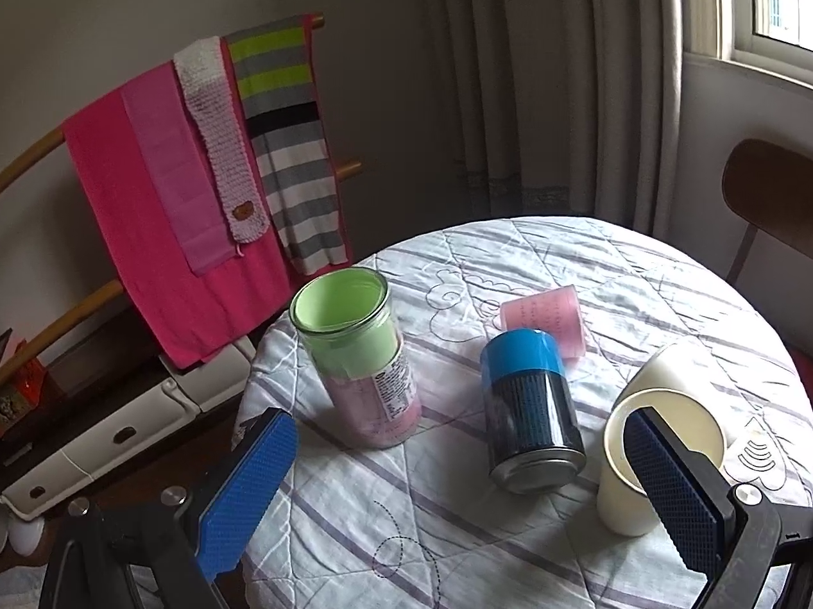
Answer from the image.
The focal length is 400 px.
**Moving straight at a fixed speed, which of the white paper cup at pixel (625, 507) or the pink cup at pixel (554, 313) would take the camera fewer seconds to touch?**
The white paper cup

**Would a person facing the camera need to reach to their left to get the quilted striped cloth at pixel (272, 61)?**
No

